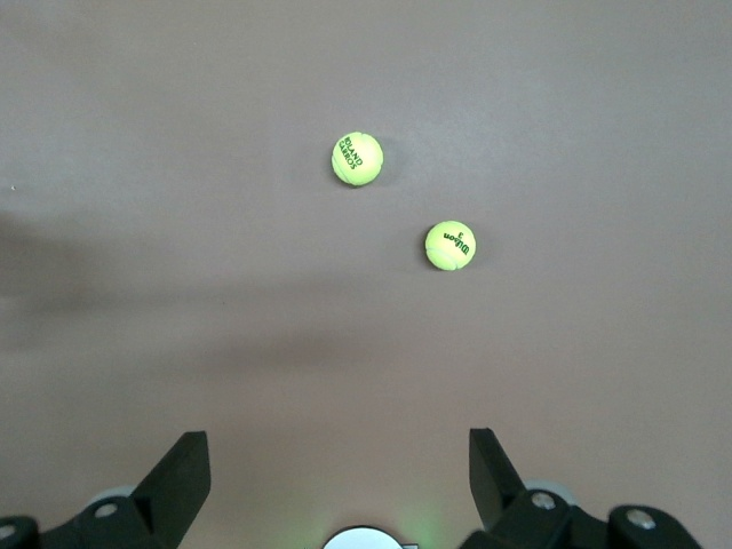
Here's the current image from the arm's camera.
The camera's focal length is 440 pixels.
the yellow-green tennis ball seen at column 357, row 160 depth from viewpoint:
56.6 cm
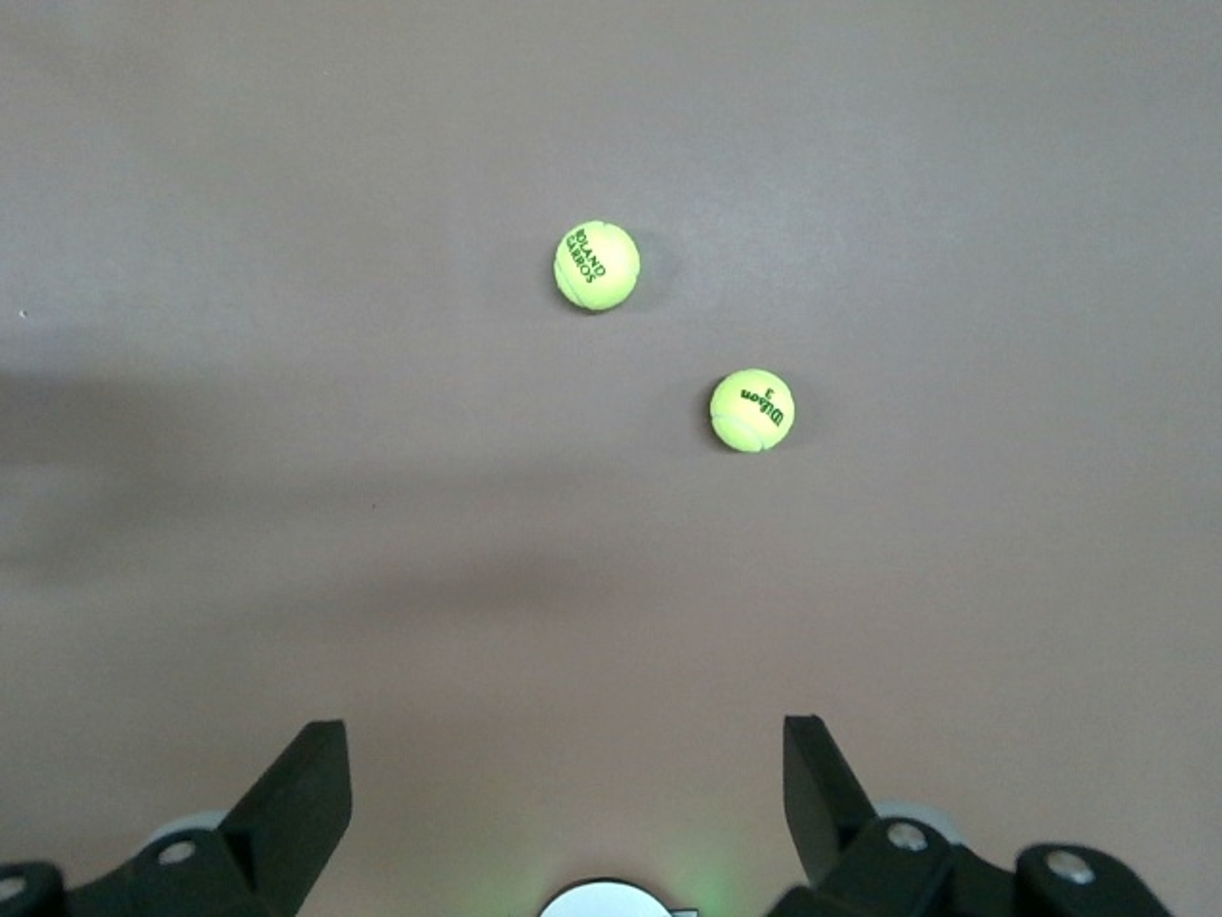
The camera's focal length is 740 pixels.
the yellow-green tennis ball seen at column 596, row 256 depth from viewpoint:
56.6 cm
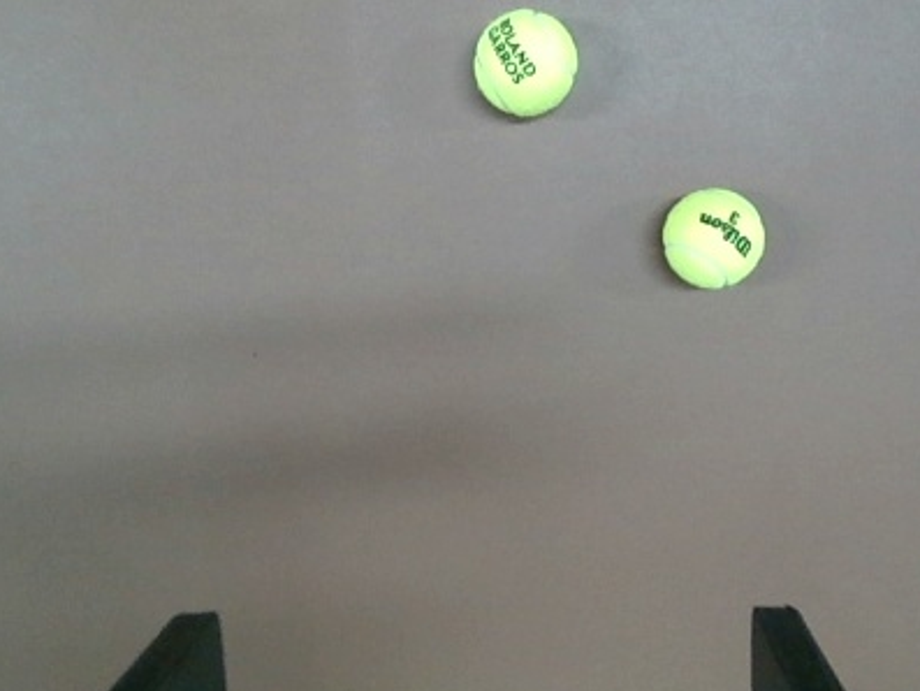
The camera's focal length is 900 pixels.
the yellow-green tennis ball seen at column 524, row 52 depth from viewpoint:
56.8 cm
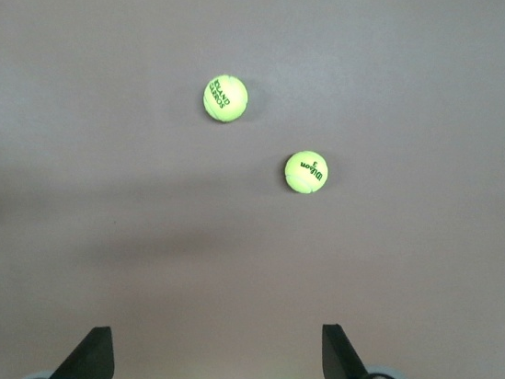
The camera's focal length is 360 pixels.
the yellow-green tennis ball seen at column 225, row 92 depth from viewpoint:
52.3 cm
